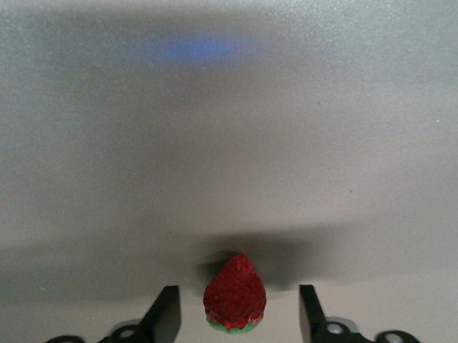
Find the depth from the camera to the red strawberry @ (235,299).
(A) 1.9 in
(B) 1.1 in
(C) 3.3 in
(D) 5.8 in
(D) 5.8 in

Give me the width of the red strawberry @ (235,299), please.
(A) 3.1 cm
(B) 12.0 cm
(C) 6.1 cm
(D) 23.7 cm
(A) 3.1 cm

